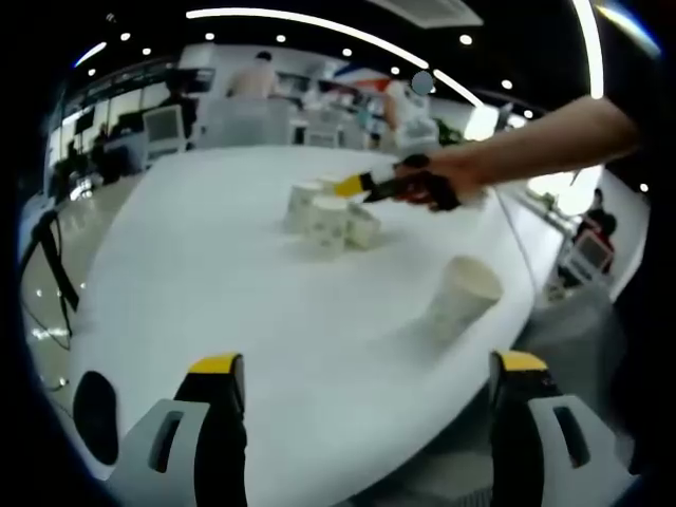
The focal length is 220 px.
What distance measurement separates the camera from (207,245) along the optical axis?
0.968ft

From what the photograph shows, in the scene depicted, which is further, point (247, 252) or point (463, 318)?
point (247, 252)

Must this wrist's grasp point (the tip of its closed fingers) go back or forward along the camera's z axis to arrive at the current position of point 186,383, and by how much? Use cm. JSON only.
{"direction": "back", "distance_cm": 6.0}

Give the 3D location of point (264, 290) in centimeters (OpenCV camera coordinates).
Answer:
(-11.9, 3.9, 26.0)

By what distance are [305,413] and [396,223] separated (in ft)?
1.422

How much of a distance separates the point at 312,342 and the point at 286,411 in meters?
0.081

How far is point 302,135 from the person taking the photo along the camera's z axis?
255.6 centimetres

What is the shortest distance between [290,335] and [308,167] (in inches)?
26.12

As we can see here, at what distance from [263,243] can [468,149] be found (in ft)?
1.098

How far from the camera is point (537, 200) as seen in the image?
2918 millimetres

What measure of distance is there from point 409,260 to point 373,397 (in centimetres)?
25.5

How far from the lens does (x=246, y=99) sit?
2.622 ft

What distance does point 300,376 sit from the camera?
187 mm

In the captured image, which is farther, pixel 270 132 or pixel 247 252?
pixel 270 132

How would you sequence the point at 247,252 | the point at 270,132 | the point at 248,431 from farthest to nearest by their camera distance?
the point at 270,132 → the point at 247,252 → the point at 248,431

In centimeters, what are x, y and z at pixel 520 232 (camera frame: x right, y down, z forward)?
(69.6, -11.5, 79.9)

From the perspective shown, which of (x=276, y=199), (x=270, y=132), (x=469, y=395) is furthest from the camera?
(x=270, y=132)

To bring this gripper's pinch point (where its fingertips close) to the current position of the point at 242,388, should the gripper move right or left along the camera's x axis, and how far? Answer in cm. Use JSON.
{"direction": "left", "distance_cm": 5.5}

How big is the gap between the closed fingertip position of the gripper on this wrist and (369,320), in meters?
0.143

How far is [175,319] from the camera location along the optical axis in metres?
0.184

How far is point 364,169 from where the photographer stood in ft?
2.878

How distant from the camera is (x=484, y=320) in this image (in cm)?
30.7

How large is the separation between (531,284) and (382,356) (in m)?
0.468

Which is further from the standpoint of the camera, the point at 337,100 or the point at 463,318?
the point at 337,100

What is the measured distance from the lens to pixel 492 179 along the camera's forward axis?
0.255 m

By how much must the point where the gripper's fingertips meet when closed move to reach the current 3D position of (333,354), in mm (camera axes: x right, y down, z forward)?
(-25, 47, 92)

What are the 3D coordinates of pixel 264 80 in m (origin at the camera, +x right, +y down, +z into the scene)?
(-0.993, -1.844, 1.617)
